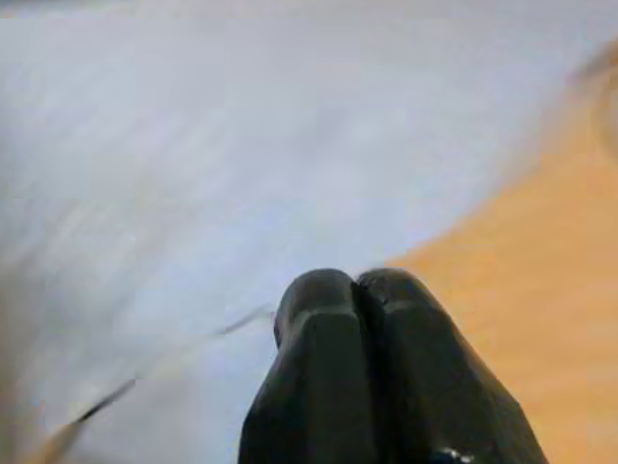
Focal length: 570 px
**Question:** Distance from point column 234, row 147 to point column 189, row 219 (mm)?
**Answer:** Around 87 mm

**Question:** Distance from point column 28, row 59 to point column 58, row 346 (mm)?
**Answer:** Around 338 mm

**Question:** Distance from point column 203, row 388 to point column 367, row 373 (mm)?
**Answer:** Around 200 mm

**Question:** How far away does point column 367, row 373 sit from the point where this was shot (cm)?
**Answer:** Around 6.6 cm

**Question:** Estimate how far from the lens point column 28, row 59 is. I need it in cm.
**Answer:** Around 54.2 cm

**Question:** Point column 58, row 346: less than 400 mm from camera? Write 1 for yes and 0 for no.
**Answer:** 1

